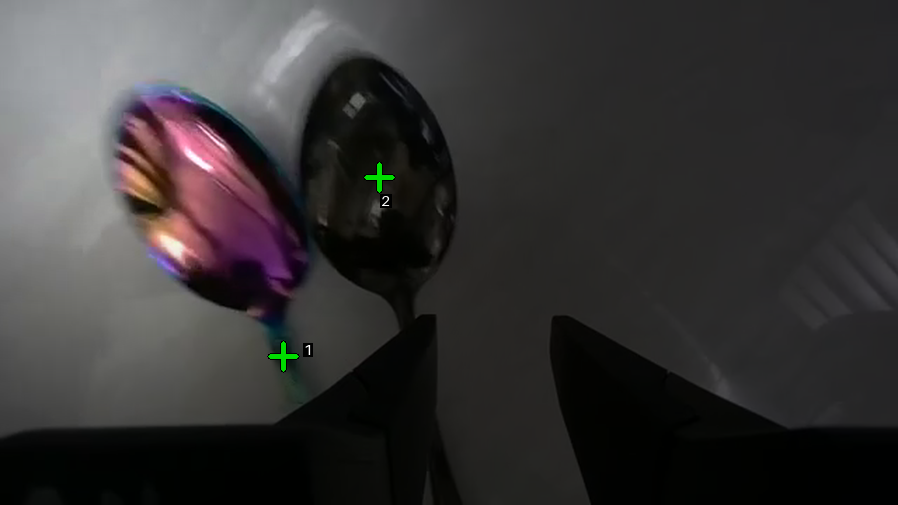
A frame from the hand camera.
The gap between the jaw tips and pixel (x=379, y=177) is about 67 mm.
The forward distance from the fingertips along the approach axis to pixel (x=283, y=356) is 48 mm.
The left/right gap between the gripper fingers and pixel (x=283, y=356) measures 73 mm left.
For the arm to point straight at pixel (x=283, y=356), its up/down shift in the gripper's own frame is 37 mm down.
